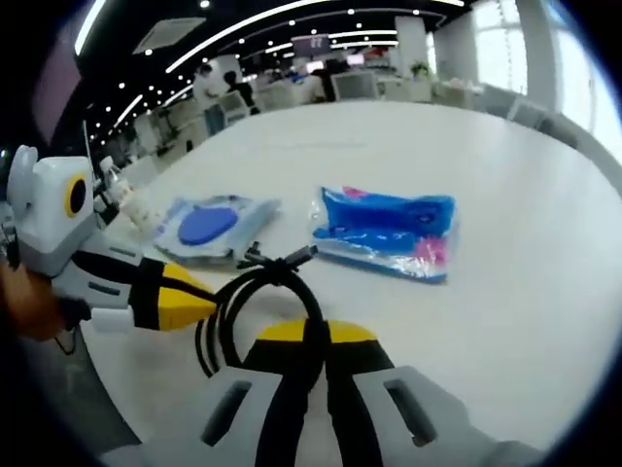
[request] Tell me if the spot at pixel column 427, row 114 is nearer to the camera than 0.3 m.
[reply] nope
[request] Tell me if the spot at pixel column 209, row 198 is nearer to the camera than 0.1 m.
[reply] nope
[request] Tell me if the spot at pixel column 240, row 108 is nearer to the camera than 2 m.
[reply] nope
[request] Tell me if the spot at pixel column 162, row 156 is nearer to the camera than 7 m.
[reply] yep
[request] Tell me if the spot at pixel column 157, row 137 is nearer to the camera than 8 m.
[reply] yep
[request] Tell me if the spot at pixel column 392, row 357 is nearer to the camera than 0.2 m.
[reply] yep
